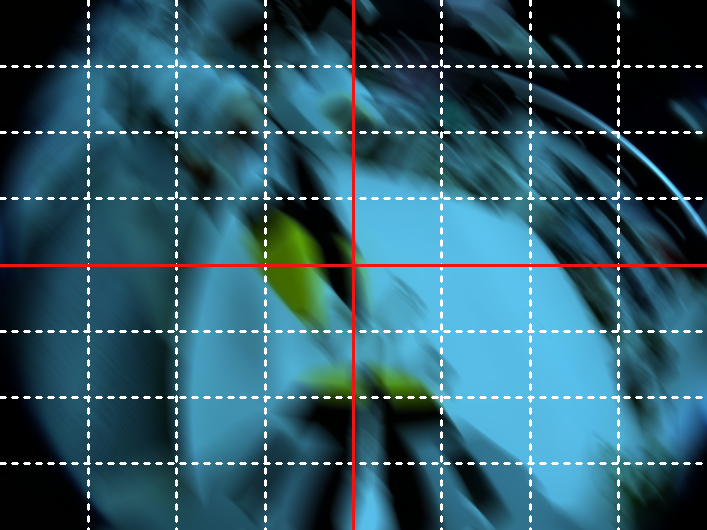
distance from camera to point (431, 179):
2690 millimetres
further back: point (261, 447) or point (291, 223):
point (291, 223)
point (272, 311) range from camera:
223 millimetres
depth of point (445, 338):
279 millimetres
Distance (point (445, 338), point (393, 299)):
85 millimetres
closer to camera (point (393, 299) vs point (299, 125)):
point (299, 125)
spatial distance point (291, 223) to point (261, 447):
91 millimetres
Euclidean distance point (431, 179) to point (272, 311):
2889 millimetres
